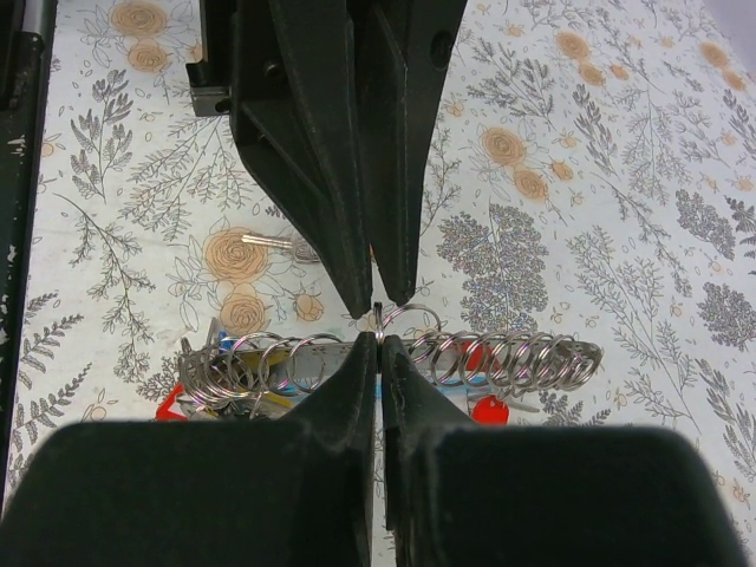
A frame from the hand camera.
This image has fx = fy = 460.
the red tag located at x=491, y=412 left/right from fingers = right: 5.9 cm
remaining TCP advance to the red tag located at x=491, y=412 = 2.6 cm
